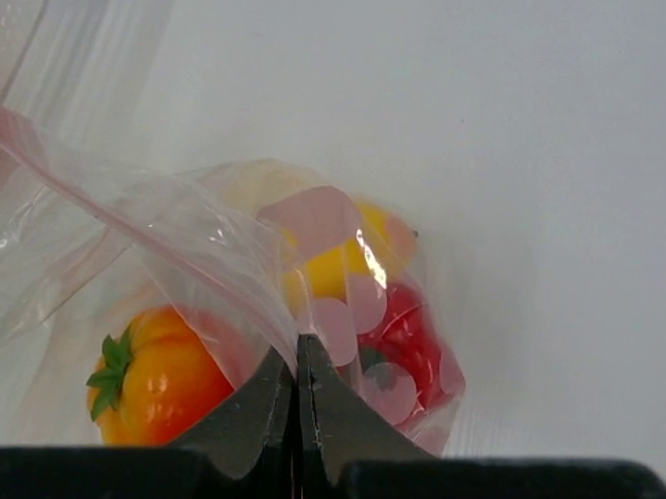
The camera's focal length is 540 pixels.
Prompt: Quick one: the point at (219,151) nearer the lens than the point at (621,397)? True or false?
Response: False.

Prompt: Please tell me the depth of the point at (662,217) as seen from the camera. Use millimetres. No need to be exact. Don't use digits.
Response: Three hundred fifty-five millimetres.

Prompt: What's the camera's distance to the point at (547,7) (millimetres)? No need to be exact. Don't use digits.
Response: Four hundred seven millimetres.

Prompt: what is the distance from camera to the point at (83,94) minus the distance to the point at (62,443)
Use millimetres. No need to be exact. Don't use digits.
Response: Eighty-three millimetres.

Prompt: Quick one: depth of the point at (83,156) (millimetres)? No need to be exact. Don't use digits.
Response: Three hundred sixty-two millimetres.

